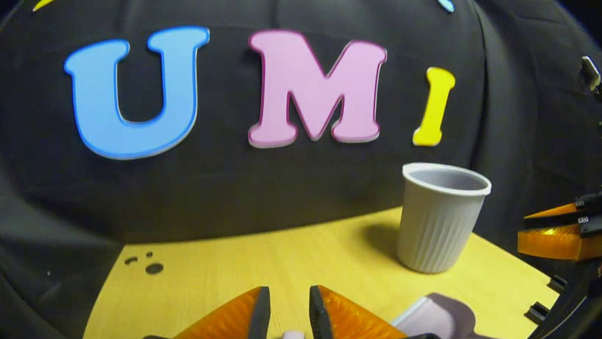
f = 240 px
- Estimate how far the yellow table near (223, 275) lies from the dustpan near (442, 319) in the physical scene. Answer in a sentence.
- The dustpan near (442, 319) and the yellow table near (223, 275) are 48.6 centimetres apart.
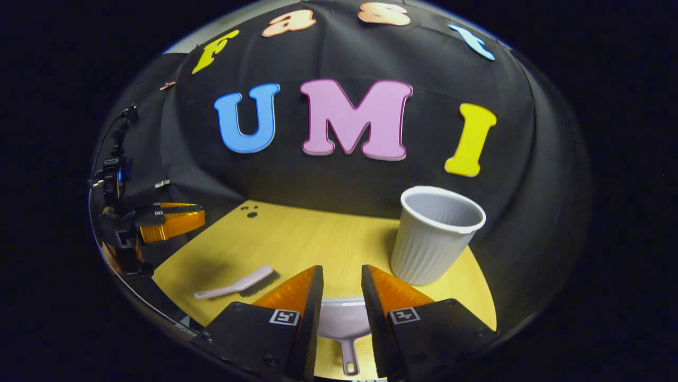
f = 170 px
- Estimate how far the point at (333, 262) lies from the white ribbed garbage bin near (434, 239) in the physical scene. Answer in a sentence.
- The white ribbed garbage bin near (434, 239) and the point at (333, 262) are 33.3 centimetres apart.
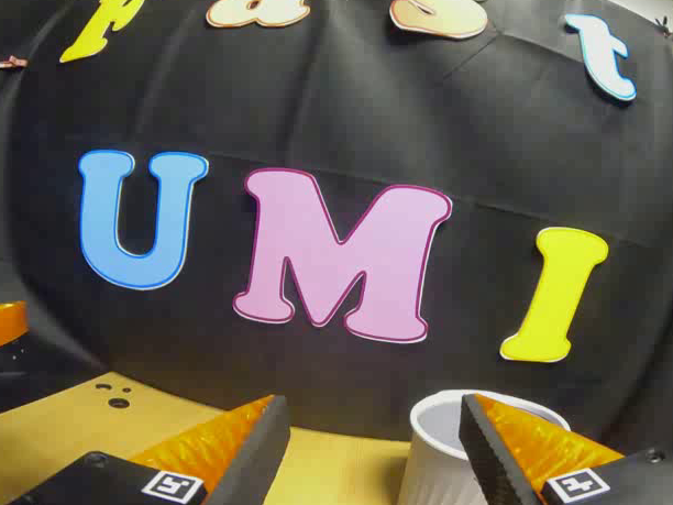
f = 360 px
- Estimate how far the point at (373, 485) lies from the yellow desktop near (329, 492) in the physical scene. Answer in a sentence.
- The yellow desktop near (329, 492) and the point at (373, 485) are 8.3 centimetres apart.
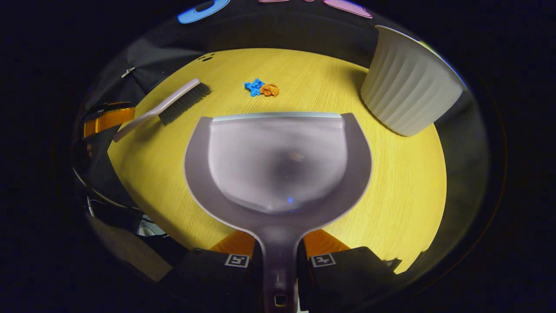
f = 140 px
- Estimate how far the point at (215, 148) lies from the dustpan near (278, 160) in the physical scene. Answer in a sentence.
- The dustpan near (278, 160) and the point at (215, 148) are 8.9 centimetres apart.
